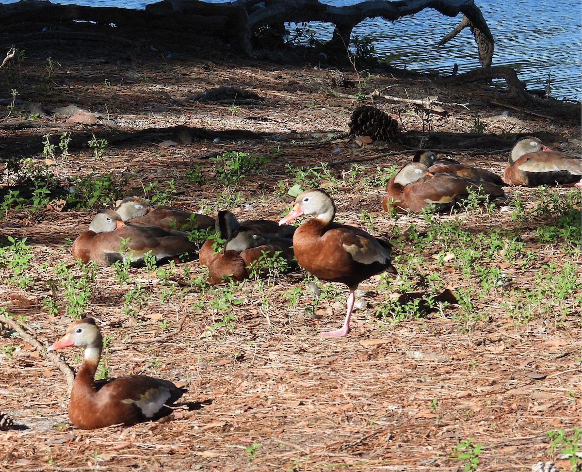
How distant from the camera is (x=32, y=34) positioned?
2808 centimetres

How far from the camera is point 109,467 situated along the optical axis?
6797 mm

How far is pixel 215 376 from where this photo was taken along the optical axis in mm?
8617

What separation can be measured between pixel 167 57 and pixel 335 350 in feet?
65.9

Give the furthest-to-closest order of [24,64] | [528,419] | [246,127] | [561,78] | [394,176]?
[561,78], [24,64], [246,127], [394,176], [528,419]

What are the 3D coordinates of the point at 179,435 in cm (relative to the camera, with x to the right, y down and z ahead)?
(-57, 103, 736)

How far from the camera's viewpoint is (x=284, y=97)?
25016 mm

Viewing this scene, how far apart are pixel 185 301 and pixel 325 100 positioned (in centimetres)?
1417

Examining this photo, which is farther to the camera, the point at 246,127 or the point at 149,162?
the point at 246,127

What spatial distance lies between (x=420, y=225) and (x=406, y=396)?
624 centimetres

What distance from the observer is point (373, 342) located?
948 centimetres

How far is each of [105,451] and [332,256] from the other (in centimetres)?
301

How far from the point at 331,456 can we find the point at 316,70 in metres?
23.1

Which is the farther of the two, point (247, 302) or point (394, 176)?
point (394, 176)

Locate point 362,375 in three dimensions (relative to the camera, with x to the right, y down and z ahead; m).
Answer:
(0.42, 0.83, 8.48)

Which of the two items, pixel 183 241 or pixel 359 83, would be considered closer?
pixel 183 241

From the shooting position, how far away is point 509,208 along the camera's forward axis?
14812 mm

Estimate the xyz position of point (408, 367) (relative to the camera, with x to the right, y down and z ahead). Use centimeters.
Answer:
(71, 79, 860)

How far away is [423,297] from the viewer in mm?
10633

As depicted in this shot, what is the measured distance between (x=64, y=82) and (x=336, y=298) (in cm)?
1446

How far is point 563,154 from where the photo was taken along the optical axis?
16.2 m

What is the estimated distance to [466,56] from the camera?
122 ft

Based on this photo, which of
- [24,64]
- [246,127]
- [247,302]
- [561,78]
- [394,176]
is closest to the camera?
[247,302]
